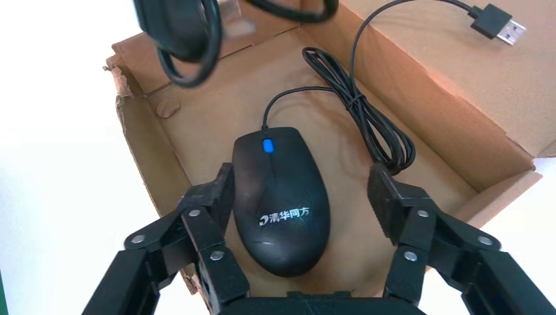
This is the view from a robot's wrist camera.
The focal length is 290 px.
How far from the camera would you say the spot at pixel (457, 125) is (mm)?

195 millimetres

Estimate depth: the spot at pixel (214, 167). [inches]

8.8 inches

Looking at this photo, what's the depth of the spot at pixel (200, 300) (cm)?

18.8 centimetres

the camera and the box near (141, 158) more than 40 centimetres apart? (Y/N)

N

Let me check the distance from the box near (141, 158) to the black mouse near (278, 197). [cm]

8.8 centimetres

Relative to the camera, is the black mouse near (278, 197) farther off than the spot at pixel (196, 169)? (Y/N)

N

